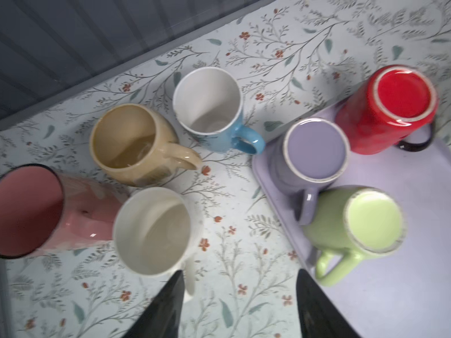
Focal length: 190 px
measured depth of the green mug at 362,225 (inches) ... 7
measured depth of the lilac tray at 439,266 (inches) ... 10
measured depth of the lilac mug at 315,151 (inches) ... 9
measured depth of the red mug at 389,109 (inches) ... 9
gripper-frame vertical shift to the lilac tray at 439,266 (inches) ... down 5
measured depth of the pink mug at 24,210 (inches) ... 8
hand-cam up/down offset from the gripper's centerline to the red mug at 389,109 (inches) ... up 2
